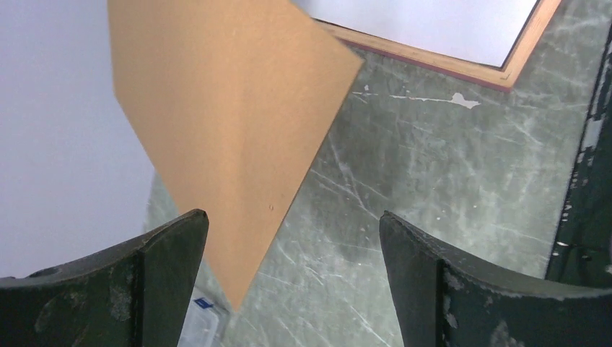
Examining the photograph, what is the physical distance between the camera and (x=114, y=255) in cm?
8.7

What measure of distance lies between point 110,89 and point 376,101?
19.55 inches

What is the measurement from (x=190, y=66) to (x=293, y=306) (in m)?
0.382

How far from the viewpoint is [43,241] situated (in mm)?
552

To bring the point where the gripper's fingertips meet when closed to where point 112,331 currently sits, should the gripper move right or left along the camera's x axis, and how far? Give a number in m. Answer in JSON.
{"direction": "left", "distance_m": 0.041}

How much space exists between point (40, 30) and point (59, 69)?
0.195ft

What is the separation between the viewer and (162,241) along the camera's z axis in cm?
10.3

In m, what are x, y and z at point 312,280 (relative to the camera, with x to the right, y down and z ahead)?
(0.011, 0.161, 0.478)

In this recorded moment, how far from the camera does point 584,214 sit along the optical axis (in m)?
0.323

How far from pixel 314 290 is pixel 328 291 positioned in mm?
23

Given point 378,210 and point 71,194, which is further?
point 71,194

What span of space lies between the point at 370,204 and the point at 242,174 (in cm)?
24.4

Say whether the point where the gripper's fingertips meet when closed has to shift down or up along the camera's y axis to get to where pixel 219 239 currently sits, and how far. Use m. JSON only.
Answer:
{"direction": "down", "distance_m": 0.048}

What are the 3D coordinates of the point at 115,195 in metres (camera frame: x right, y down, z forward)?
(-0.392, 0.041, 0.638)

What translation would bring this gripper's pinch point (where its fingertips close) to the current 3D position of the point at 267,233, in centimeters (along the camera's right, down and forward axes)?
(-2.3, 2.7, 9.4)

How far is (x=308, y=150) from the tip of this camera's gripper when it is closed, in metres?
0.046

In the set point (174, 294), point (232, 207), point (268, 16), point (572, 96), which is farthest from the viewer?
point (572, 96)

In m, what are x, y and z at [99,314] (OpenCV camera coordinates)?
(-0.047, 0.031, 0.070)

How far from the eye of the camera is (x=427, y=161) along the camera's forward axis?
0.407 m

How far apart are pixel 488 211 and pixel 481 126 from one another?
0.340ft

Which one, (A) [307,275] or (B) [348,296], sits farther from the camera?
(A) [307,275]

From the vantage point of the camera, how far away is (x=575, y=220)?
0.327m

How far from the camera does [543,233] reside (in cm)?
34.0

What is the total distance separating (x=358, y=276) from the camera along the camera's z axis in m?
0.442

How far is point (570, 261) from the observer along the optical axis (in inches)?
12.65

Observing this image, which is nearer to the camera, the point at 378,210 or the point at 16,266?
the point at 378,210

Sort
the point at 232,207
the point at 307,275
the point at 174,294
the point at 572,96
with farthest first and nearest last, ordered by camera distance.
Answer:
the point at 307,275 → the point at 572,96 → the point at 232,207 → the point at 174,294
